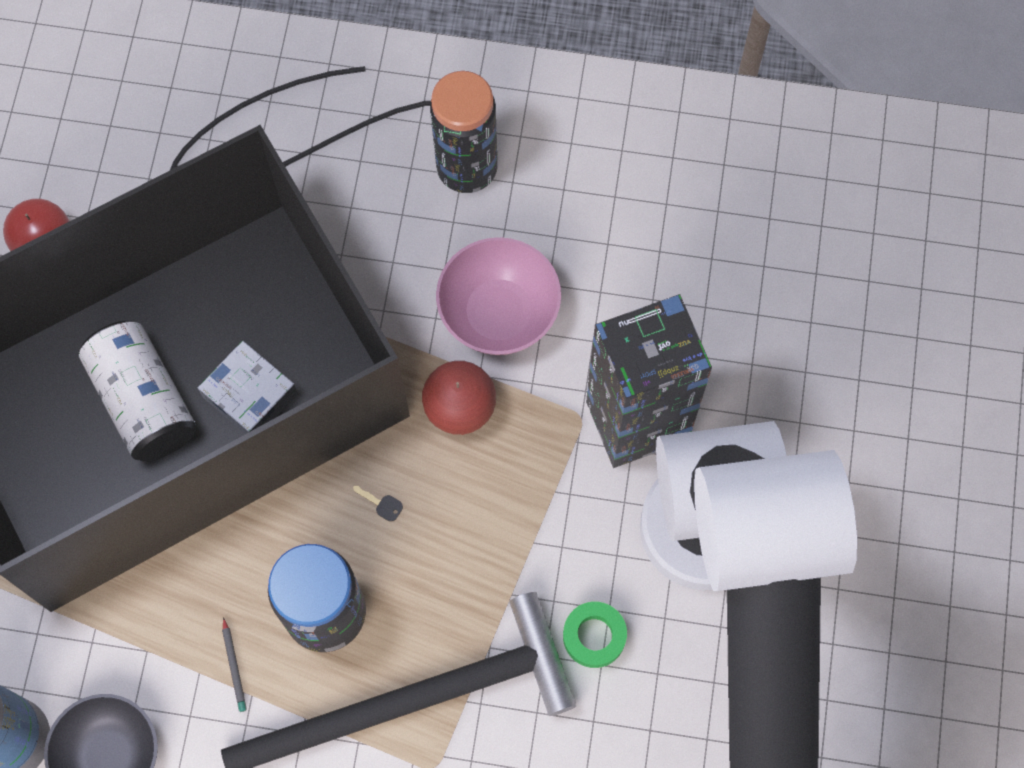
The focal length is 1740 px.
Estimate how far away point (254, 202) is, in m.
1.693
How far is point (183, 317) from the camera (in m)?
1.696
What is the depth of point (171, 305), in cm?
170.0
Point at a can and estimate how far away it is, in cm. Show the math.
Location: (137, 390)
Opposite edges: (104, 327), (170, 453)
Apparent size = √((170 − 104)² + (453 − 327)²) = 142 px
Real size ≈ 13.2 cm
Depth = focal length × real size / apparent size = 1740 × 13.2 / 142 = 161.7 cm
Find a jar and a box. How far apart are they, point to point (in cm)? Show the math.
Jar: at (464, 131), depth ≈ 161.5 cm
Box: at (247, 389), depth ≈ 163.7 cm
Difference in the image plane ≈ 31.6 cm
Depth difference = 163.7 − 161.5 = 2.2 cm
Distance = √(difference in the image plane² + depth difference²) = √(31.6² + 2.2²) = 31.7 cm
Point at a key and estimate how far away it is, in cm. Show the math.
Location: (383, 504)
Opposite edges: (354, 487), (399, 514)
Apparent size = √((399 − 354)² + (514 − 487)²) = 52 px
Real size ≈ 5.0 cm
Depth = focal length × real size / apparent size = 1740 × 5.0 / 52 = 167.3 cm
